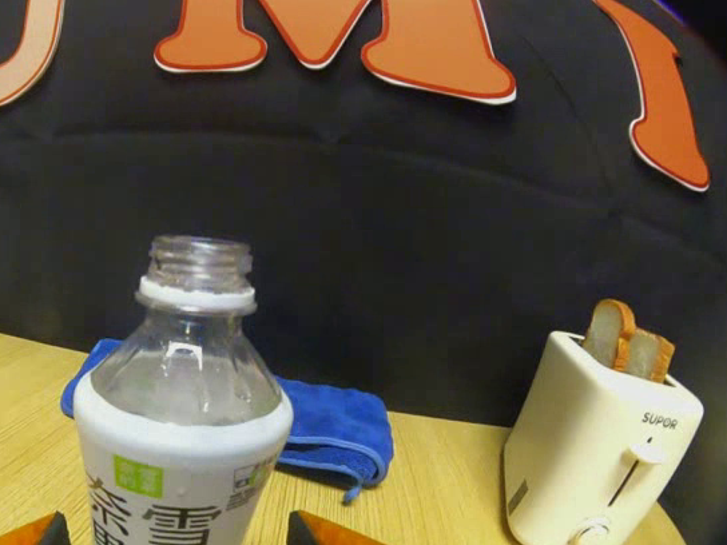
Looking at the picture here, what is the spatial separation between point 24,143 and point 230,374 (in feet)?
1.60

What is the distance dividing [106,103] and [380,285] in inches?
13.95

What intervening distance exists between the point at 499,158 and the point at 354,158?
0.471 ft

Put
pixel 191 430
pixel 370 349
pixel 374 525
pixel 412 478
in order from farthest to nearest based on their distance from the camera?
1. pixel 370 349
2. pixel 412 478
3. pixel 374 525
4. pixel 191 430

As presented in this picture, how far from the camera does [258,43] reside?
36.8 cm

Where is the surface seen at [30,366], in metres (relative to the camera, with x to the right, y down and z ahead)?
(-0.366, 0.115, 0.362)

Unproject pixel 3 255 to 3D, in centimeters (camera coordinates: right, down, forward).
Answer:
(-43.5, -4.2, 39.6)

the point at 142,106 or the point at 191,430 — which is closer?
the point at 191,430

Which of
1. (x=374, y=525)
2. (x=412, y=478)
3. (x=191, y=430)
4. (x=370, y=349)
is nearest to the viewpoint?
(x=191, y=430)

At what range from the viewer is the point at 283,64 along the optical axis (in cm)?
37.5

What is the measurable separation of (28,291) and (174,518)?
0.49 metres

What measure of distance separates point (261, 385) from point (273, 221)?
331 mm

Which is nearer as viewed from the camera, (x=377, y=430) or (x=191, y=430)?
(x=191, y=430)

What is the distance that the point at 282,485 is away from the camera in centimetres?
30.0

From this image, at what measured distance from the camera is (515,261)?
1.372ft

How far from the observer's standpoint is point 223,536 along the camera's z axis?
89mm

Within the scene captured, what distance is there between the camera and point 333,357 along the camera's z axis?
443mm

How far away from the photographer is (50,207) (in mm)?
387

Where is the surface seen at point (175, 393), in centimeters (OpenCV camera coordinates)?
(-3.9, 2.9, 8.2)

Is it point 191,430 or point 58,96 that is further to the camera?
point 58,96

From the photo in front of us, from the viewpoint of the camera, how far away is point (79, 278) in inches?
16.10

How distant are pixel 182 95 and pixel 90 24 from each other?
0.18 meters

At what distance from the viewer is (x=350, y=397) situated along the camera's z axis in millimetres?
431
